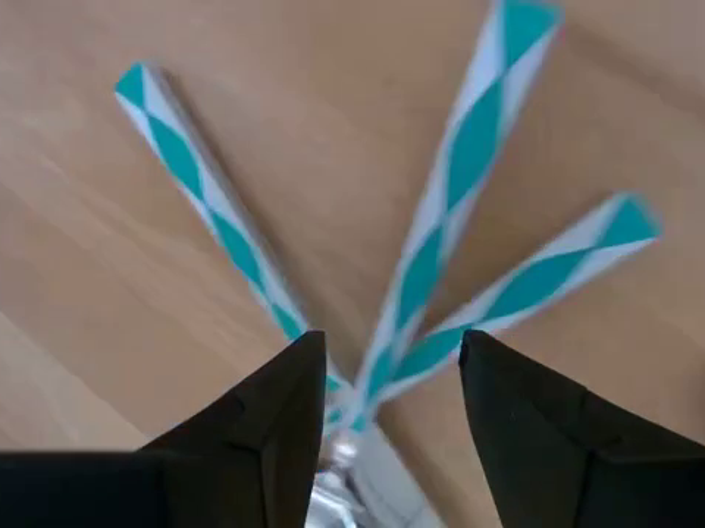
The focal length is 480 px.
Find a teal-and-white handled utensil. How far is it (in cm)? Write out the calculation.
Position in the image: (150, 103)
Edge pixels: (198, 212), (231, 191)
Apparent span = √((231 − 198)² + (212 − 191)²) = 39 px
Real span ≈ 1.3 cm
Distance from the camera = focal length × real span / apparent span = 480 × 1.3 / 39 = 16.0 cm
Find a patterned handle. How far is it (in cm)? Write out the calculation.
Position in the image: (616, 229)
Edge pixels: (393, 378), (647, 209)
Apparent span = √((647 − 393)² + (378 − 209)²) = 305 px
Real span ≈ 8.4 cm
Distance from the camera = focal length × real span / apparent span = 480 × 8.4 / 305 = 13.2 cm
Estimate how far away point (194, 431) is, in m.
0.06
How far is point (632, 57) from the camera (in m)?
0.12
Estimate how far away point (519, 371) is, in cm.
8.0
